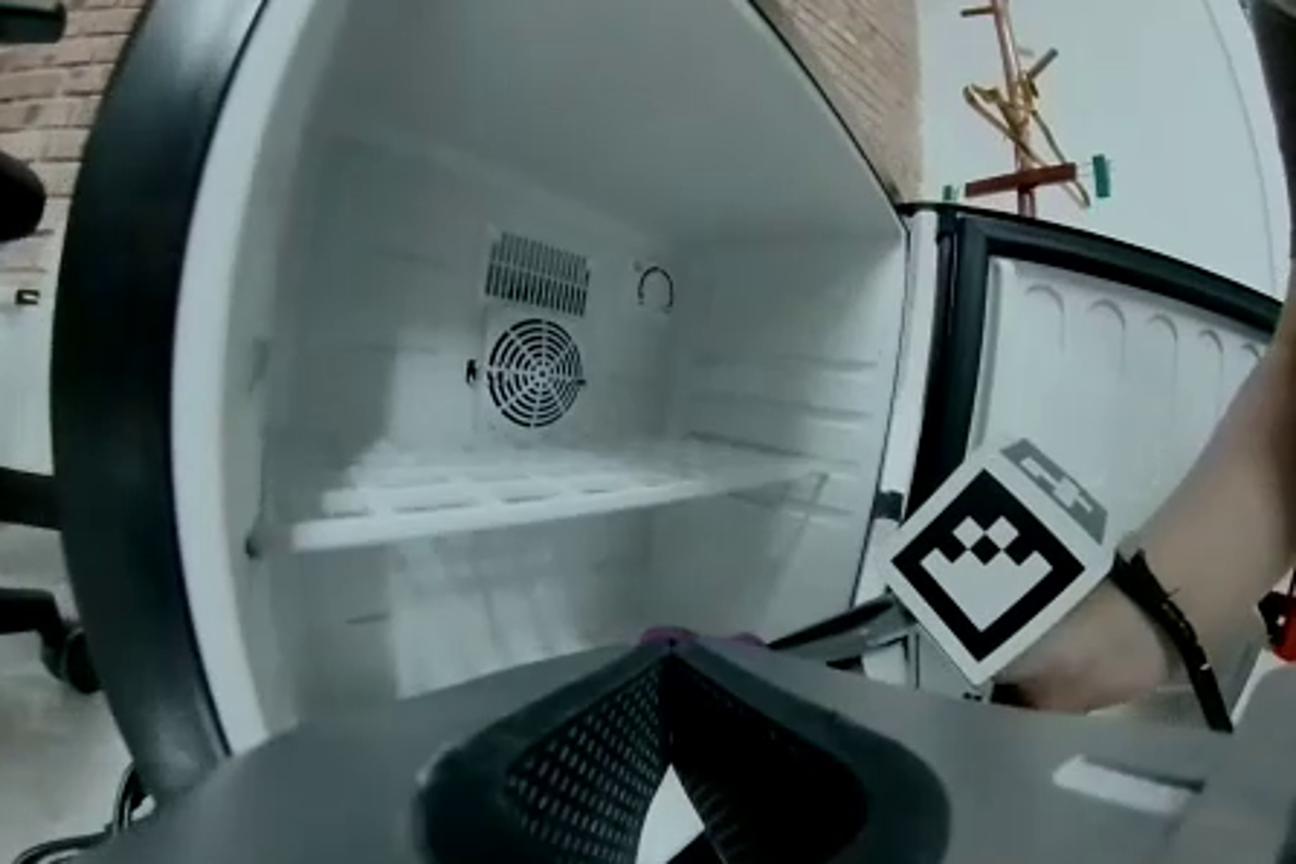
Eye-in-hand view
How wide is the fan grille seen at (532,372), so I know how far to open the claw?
Around 8.0 centimeters, I'd say.
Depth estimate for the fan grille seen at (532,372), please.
31.3 centimeters, roughly.
